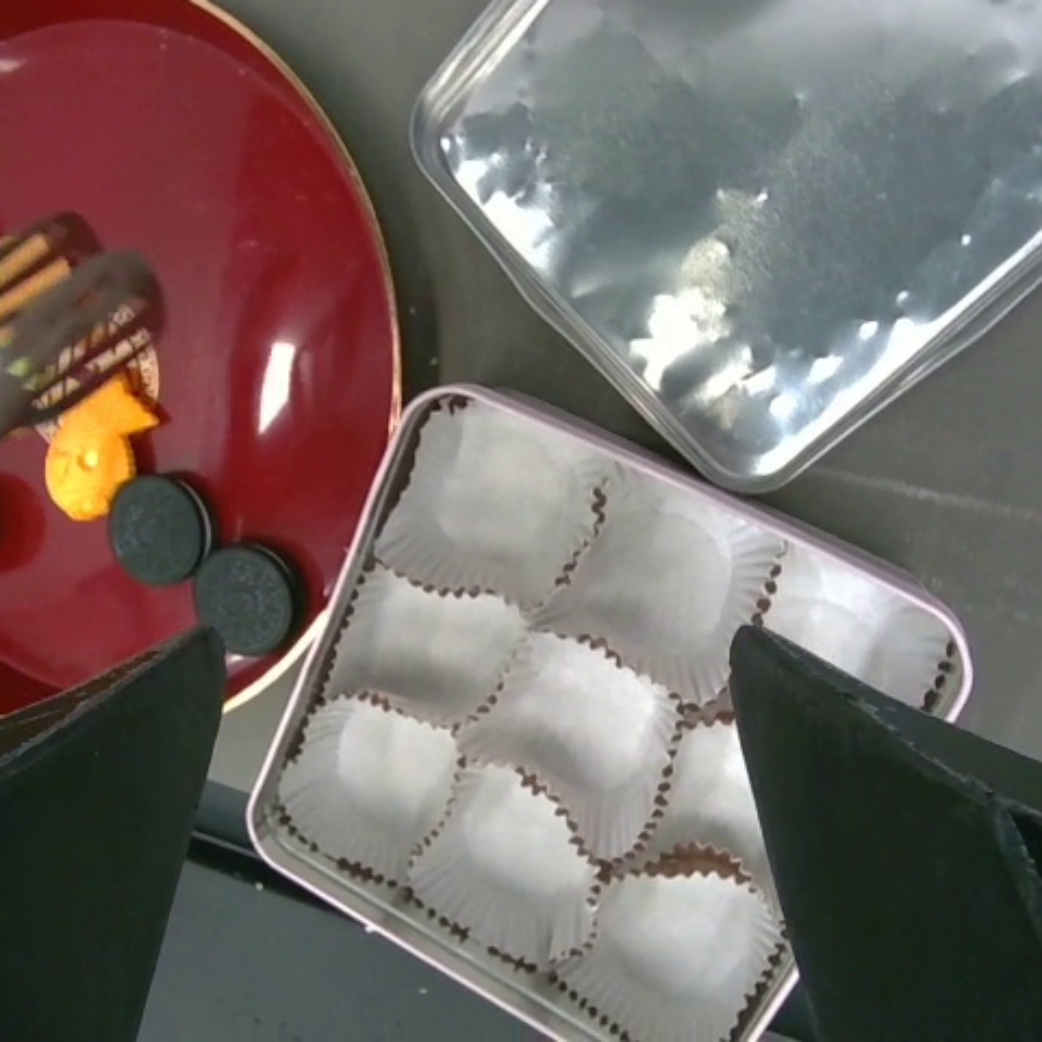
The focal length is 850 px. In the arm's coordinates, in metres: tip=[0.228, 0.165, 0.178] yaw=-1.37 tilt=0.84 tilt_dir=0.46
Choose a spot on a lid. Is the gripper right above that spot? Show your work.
Lid: pixel (823, 218)
Spot straight below the gripper: (598, 560)
Gap right in the image ≈ 0.069 m
Gap up in the image ≈ 0.112 m
Image right, in the arm's axes = (cos(yaw), sin(yaw)) = (cos(-1.37), sin(-1.37)) = (0.199, -0.980)
Image up, in the arm's axes = (-sin(yaw), cos(yaw)) = (0.980, 0.199)
Move = gap right × image right + gap up × image up = 0.069 × (0.199, -0.980) + 0.112 × (0.980, 0.199) = (0.123, -0.045) m
Target = tip + move = (0.228, 0.165) + (0.123, -0.045) = (0.351, 0.120) m
Distance to move = √(0.123² + (-0.045)²) = 0.131 m
Lined up (within 0.02 m)? 0.131 ≥ 0.02, so no
